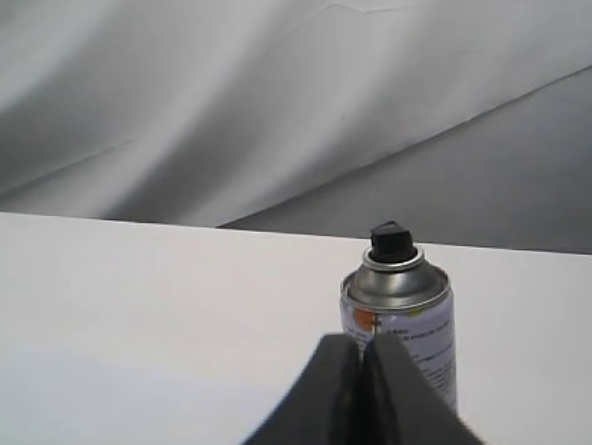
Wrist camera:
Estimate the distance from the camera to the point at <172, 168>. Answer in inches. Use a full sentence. Looking through the camera, the point at <172, 168> is about 43.5 inches away.
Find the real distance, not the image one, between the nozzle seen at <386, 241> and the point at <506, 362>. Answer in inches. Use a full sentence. The actual distance between the nozzle seen at <386, 241> and the point at <506, 362> is close to 8.6 inches.
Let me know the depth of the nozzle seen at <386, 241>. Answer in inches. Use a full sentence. From the viewpoint of this photo, the nozzle seen at <386, 241> is 13.9 inches away.
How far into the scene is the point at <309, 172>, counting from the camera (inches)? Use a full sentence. The point at <309, 172> is at a depth of 40.8 inches.
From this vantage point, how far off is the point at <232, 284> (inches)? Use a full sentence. Looking through the camera, the point at <232, 284> is about 27.7 inches away.
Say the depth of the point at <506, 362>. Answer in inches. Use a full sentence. In camera coordinates, the point at <506, 362> has a depth of 20.3 inches.
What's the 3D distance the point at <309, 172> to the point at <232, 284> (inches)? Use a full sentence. The point at <309, 172> and the point at <232, 284> are 14.5 inches apart.
